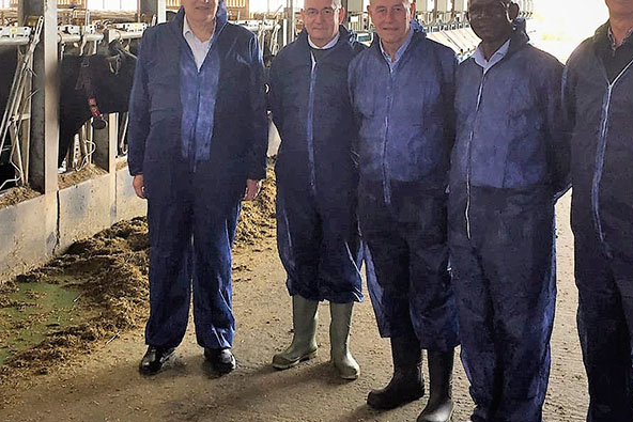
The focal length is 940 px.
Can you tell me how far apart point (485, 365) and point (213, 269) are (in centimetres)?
137

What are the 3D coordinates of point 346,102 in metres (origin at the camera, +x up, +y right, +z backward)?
(0.48, 0.13, -4.11)

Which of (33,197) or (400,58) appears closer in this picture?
(400,58)

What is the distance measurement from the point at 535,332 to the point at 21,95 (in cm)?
381

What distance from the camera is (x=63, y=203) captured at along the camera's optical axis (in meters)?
6.19

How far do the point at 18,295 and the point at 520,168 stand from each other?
3.19 metres

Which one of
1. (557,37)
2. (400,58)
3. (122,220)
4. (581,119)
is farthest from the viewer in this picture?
(557,37)

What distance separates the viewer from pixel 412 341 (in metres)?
3.96

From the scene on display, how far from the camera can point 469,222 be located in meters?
3.48

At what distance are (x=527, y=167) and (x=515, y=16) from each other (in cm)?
58

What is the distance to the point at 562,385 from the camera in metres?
4.28

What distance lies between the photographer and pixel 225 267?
436cm

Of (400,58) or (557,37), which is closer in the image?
(400,58)

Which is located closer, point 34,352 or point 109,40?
point 34,352

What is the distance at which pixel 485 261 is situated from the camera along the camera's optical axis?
11.3 feet

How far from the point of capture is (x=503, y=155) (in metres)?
3.38

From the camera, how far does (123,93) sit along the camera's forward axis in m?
5.96

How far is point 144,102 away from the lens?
4.29 m

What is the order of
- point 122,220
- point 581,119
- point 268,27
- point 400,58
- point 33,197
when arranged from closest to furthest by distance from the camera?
point 581,119 < point 400,58 < point 33,197 < point 122,220 < point 268,27

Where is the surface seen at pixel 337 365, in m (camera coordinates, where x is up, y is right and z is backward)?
(-0.70, 0.09, -4.34)

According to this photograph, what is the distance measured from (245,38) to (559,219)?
4.47 m

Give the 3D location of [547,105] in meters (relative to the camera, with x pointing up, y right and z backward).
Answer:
(0.38, 0.82, -3.36)

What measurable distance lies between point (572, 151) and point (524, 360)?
31.7 inches
